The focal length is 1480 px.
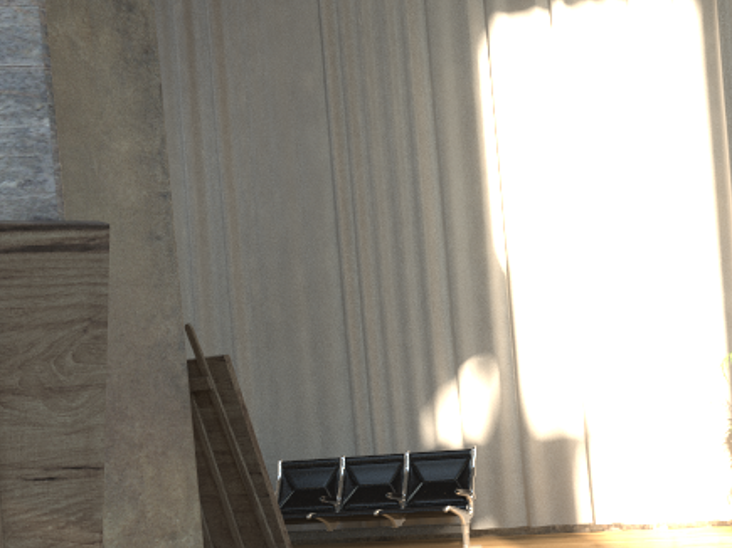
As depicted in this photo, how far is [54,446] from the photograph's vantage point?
147cm

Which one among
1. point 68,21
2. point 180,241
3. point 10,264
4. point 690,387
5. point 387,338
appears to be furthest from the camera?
point 180,241

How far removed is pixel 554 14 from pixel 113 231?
312 inches

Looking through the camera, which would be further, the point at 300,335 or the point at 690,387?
the point at 300,335

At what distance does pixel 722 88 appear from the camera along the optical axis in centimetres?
1177

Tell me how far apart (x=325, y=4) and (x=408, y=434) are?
151 inches

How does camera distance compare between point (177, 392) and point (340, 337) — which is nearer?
point (177, 392)

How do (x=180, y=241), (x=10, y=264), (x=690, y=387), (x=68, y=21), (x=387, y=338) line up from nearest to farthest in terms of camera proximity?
(x=10, y=264), (x=68, y=21), (x=690, y=387), (x=387, y=338), (x=180, y=241)

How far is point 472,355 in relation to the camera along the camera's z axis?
12.7 metres

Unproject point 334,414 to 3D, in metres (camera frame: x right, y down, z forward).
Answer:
(-0.28, 1.26, 13.29)

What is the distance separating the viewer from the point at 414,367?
12.9m

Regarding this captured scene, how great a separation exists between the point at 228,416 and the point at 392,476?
655 centimetres

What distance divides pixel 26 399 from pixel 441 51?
38.4 feet

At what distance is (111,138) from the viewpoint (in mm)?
5209

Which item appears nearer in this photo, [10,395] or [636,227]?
[10,395]

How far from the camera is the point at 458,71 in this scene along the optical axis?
12892 millimetres

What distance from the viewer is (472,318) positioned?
41.8ft

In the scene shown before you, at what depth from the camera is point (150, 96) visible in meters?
5.45

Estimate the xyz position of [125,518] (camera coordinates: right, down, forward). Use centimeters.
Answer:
(-80, 82, 500)

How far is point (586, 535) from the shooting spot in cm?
1214

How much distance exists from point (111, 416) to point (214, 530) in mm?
1246

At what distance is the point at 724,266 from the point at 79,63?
7741 millimetres

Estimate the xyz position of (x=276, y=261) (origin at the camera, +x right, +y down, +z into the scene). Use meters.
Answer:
(-0.79, -0.10, 13.60)
